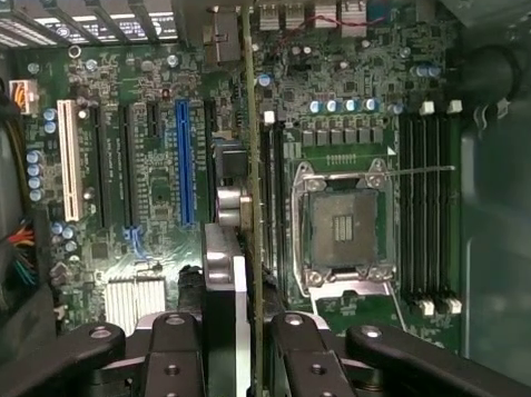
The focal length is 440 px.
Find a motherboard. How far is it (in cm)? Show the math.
Location: (129, 126)
Endpoints: (28, 174), (456, 174)
Size in pixels = 456 − 28 = 428 px
Actual size ≈ 31.6 cm
Depth = focal length × actual size ÷ size in pixels = 440 × 31.6 ÷ 428 = 32.5 cm
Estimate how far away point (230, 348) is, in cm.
11.4
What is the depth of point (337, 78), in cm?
32.1
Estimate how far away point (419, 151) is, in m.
0.321
